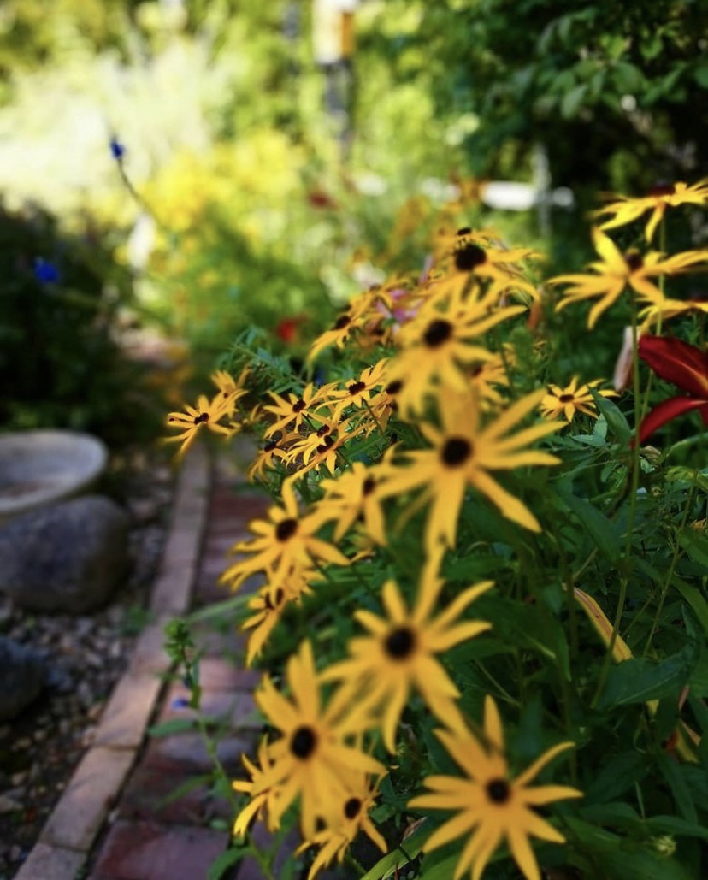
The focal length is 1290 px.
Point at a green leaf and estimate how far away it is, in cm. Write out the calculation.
Pixel: (648, 678)
Edge pixels: (598, 701), (698, 659)
Span in pixels = sqrt((698 - 598)^2 + (701 - 659)^2) = 108 px
Real span ≈ 6.2 cm
Distance from the camera = focal length * real span / span in pixels = 1290 * 6.2 / 108 = 74.1 cm
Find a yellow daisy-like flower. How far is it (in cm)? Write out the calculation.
Pixel: (310, 746)
Edge pixels: (303, 643), (314, 835)
Span in pixels = sqrt((314 - 303)^2 + (835 - 643)^2) = 192 px
Real span ≈ 9.4 cm
Distance from the camera = focal length * real span / span in pixels = 1290 * 9.4 / 192 = 63.2 cm
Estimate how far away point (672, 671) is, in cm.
74.5
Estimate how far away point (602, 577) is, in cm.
83.2
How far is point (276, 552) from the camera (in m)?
0.683
